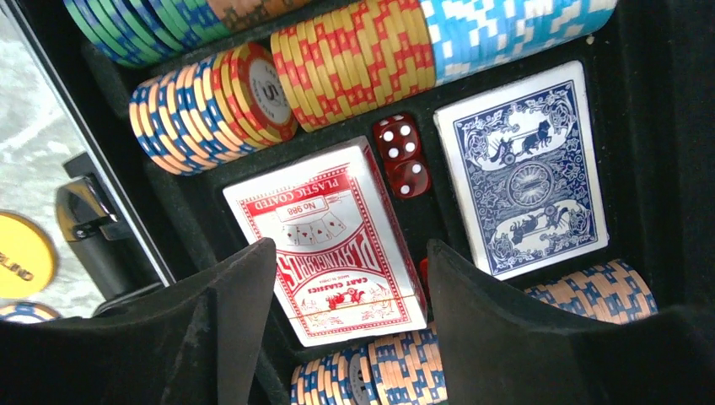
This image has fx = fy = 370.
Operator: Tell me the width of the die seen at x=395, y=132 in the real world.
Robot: Best guess: 18 mm.
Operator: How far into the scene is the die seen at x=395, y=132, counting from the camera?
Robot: The depth is 158 mm.
